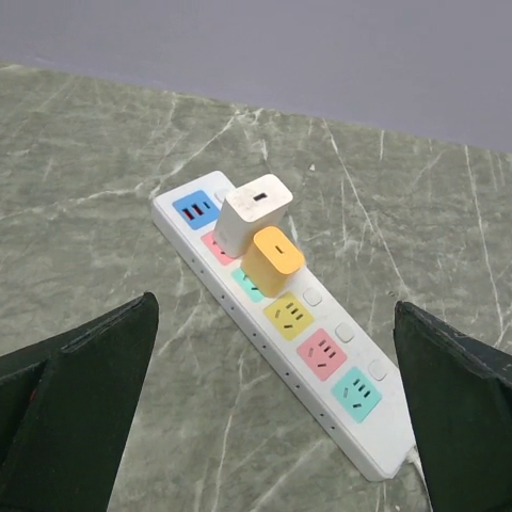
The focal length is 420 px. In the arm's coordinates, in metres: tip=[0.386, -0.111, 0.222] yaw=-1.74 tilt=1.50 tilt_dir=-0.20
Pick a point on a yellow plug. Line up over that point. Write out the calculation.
Yellow plug: at (272, 258)
Spot straight below the gripper: (190, 433)
Gap right in the picture ~ 0.035 m
Gap up in the picture ~ 0.116 m
Picture right, in the arm's axes = (cos(yaw), sin(yaw)) = (cos(-1.74), sin(-1.74)) = (-0.168, -0.986)
Picture up, in the arm's axes = (-sin(yaw), cos(yaw)) = (0.986, -0.168)
Move = gap right * picture right + gap up * picture up = 0.035 * (-0.168, -0.986) + 0.116 * (0.986, -0.168) = (0.108, -0.054) m
Goal = tip + move = (0.386, -0.111) + (0.108, -0.054) = (0.494, -0.165) m
Distance to move = sqrt(0.108**2 + (-0.054)**2) = 0.121 m
Lined up before moving (within 0.02 m)? 0.121 >= 0.02, so no
